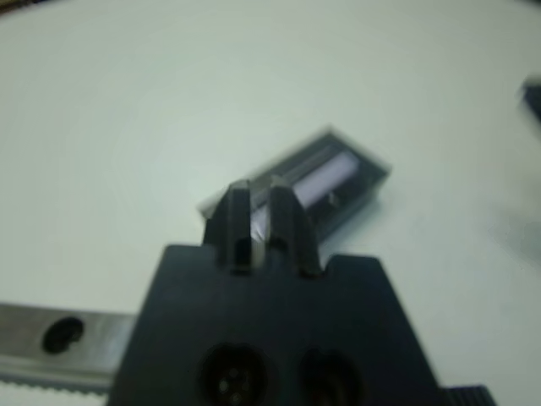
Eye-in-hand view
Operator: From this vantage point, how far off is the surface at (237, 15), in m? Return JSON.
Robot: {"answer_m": 0.341}
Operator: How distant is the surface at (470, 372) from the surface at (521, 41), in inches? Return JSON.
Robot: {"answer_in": 17.9}
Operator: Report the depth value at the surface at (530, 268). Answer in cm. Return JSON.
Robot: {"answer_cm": 14.5}
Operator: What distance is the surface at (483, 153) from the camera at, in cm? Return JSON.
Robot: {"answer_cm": 19.7}
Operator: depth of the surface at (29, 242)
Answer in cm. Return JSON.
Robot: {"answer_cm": 15.0}
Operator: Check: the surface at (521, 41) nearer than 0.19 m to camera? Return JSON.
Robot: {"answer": false}
